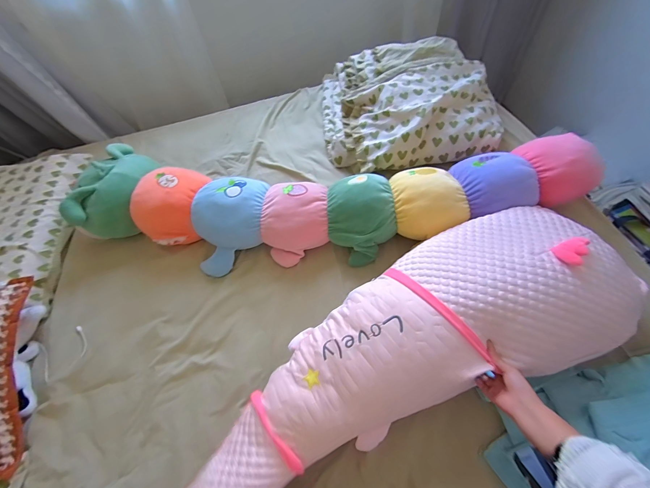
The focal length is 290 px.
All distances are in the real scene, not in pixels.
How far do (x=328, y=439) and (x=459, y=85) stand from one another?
1053 mm

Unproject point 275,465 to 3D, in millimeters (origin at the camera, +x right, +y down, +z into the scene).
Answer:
(-91, 406, 530)

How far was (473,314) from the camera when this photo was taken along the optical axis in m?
0.547

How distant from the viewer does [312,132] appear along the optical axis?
1.126 meters

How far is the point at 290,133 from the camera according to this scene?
1.133 m

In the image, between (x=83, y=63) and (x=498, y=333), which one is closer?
(x=498, y=333)

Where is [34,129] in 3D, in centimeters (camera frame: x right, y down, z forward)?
(-136.8, -54.0, 135.9)

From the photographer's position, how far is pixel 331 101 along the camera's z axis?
113.0 cm

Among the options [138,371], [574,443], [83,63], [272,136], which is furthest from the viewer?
[83,63]

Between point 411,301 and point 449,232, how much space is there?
22.4 cm

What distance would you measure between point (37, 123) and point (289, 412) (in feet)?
5.711

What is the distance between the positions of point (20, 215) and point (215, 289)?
27.91 inches

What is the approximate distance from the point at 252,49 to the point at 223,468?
1.681 m

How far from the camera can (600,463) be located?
353 millimetres

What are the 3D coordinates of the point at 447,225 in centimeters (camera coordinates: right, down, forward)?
(31.0, -4.7, 73.3)

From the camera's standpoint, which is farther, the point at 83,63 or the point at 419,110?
the point at 83,63

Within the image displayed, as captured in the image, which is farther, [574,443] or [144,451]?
[144,451]

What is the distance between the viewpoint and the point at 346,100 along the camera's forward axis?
1011 mm

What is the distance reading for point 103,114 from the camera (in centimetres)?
140.5

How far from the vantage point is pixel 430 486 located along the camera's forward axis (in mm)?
576

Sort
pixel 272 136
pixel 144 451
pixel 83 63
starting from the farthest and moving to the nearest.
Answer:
pixel 83 63 > pixel 272 136 > pixel 144 451

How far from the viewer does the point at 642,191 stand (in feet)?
3.632

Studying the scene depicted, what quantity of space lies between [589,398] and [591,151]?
22.88 inches
